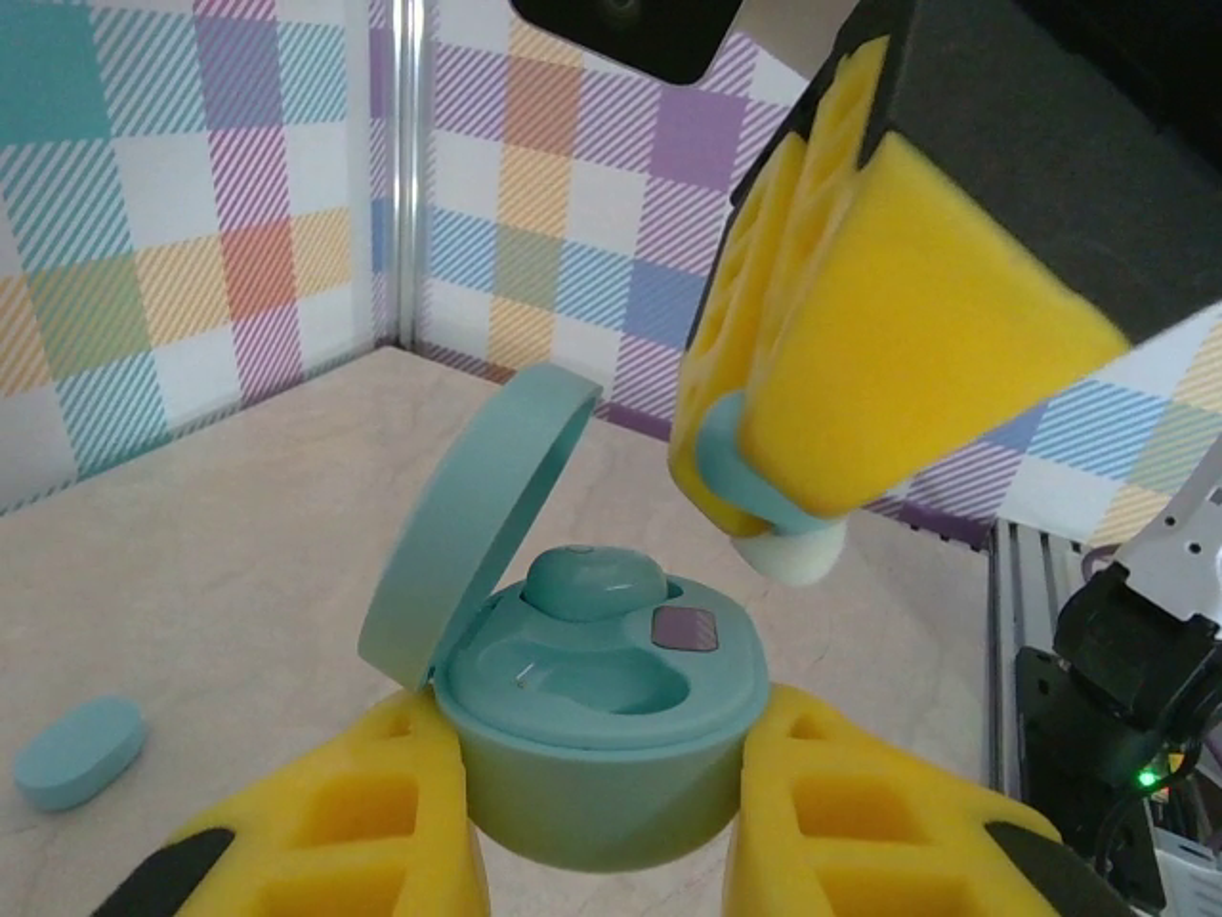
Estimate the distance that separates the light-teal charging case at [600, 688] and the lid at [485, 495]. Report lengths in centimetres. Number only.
2.9
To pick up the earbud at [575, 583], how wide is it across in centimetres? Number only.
1.0
